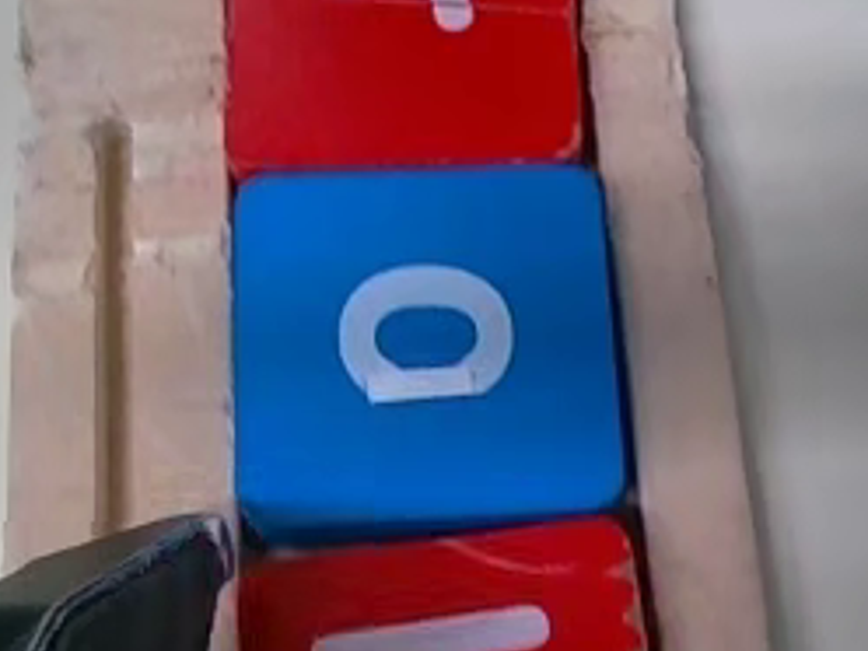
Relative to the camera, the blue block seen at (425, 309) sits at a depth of 118 mm.
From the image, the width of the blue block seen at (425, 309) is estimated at 32 mm.
